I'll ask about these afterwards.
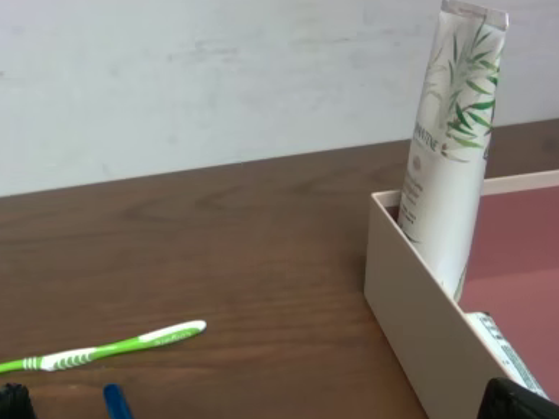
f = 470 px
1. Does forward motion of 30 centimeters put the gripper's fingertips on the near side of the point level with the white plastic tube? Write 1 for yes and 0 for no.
0
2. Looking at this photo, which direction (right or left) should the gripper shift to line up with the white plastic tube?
right
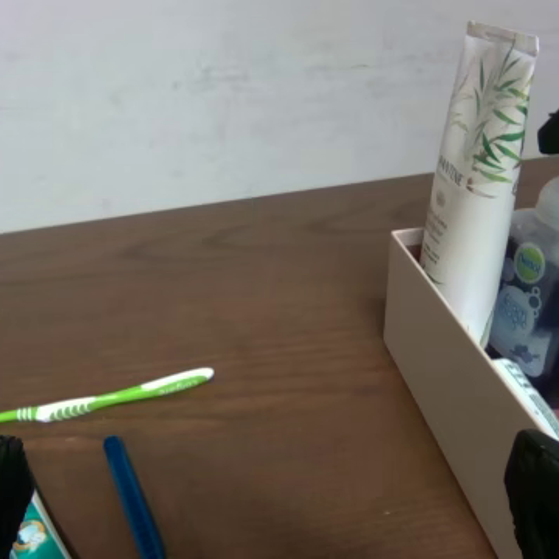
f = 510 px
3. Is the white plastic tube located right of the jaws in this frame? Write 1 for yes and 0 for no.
1
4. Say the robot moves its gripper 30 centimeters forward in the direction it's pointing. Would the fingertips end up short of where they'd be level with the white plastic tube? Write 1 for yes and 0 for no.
0
